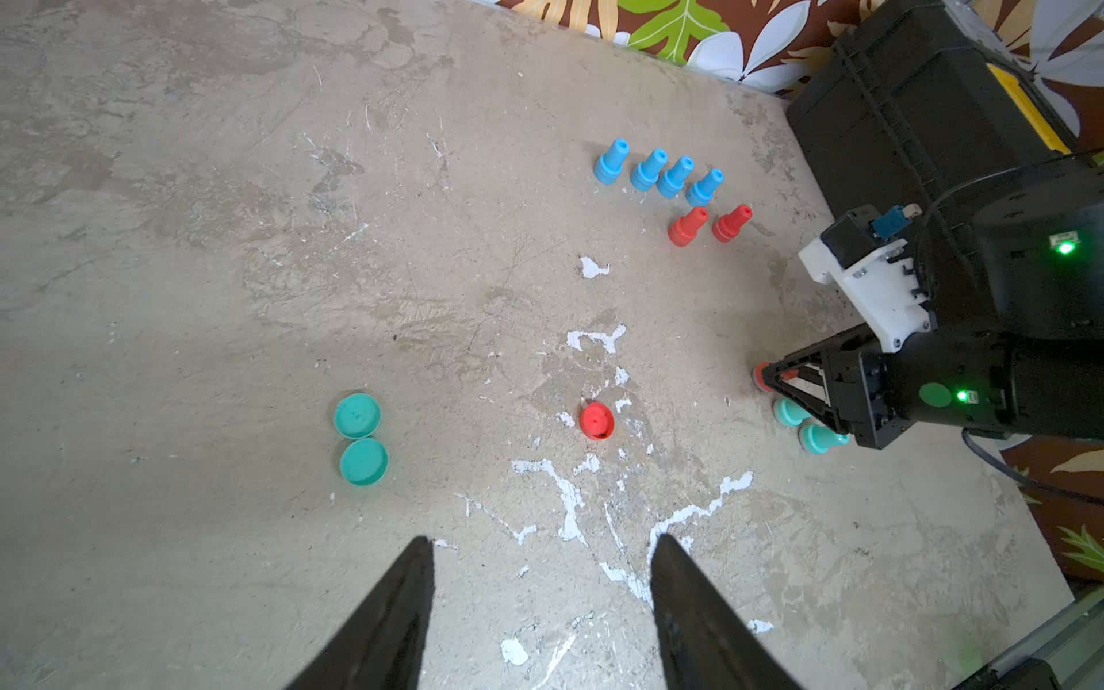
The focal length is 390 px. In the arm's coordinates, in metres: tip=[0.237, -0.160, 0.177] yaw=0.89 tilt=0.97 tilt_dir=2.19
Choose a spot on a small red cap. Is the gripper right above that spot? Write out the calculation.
Small red cap: at (595, 420)
Spot straight below the gripper: (448, 546)
Error right in the picture ≈ 0.103 m
Error up in the picture ≈ 0.081 m
Picture right, in the arm's axes = (cos(yaw), sin(yaw)) = (cos(0.89), sin(0.89)) = (0.629, 0.777)
Picture up, in the arm's axes = (-sin(yaw), cos(yaw)) = (-0.777, 0.629)
Move = error right × picture right + error up × picture up = 0.103 × (0.629, 0.777) + 0.081 × (-0.777, 0.629) = (0.002, 0.131) m
Target = tip + move = (0.237, -0.160) + (0.002, 0.131) = (0.239, -0.029) m
Length of the move = √(0.002² + 0.131²) = 0.131 m
Lined up (within 0.02 m)? 0.131 ≥ 0.02, so no
